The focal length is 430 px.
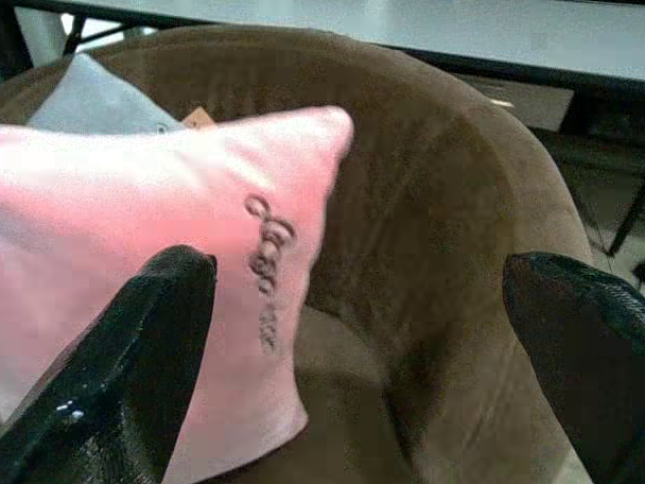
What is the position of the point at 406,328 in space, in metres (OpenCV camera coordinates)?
(0.096, 0.099, 0.492)

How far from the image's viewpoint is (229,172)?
0.297 meters

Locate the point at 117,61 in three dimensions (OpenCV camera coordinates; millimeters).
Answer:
(-302, -266, 630)

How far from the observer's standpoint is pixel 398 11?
2.838ft

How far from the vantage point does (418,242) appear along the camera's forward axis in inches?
19.35

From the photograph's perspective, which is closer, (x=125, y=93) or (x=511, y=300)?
(x=511, y=300)

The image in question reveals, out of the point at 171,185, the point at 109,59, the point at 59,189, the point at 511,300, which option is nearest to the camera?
the point at 511,300

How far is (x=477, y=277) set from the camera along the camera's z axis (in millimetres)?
412

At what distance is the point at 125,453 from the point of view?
0.061m

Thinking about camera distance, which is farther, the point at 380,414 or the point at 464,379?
the point at 380,414

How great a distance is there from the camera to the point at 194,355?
0.296 feet

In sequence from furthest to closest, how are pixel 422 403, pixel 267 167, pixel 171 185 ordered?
1. pixel 422 403
2. pixel 267 167
3. pixel 171 185

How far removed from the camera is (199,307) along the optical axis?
0.299ft

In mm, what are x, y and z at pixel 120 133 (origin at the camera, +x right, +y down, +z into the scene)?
(-247, -133, 526)

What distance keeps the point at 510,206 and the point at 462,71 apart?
0.290m

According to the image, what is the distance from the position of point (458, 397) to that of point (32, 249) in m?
0.354

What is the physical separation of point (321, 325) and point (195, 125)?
1.117 feet

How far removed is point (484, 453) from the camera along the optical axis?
378mm

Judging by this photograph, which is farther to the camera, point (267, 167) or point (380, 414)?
point (380, 414)

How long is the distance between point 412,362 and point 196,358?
41.9 centimetres

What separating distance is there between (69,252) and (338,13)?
75.8 cm

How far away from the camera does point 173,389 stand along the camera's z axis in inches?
3.00

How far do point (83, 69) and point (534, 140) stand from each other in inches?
22.51
